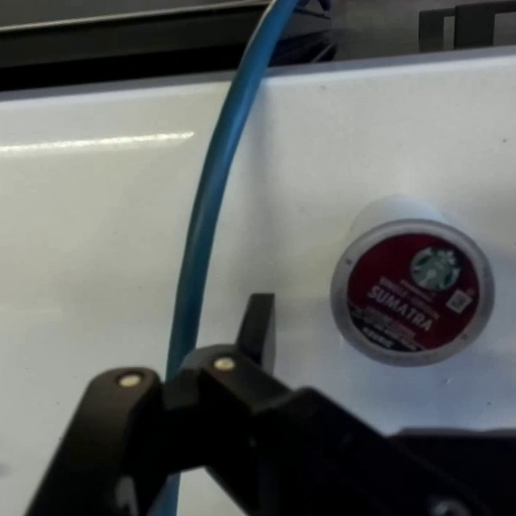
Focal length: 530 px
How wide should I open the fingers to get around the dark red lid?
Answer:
About 48 millimetres
